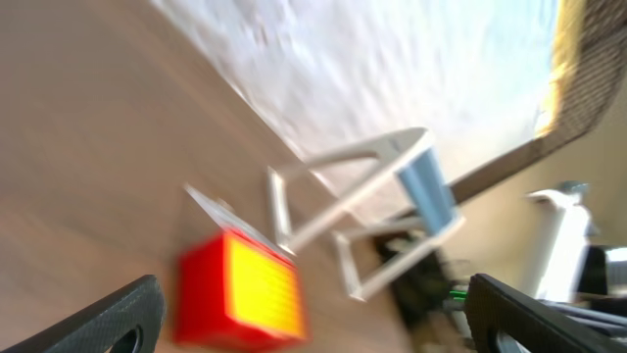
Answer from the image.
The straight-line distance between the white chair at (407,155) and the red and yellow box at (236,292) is 31.7 cm.
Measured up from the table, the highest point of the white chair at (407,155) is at 26.3 cm.
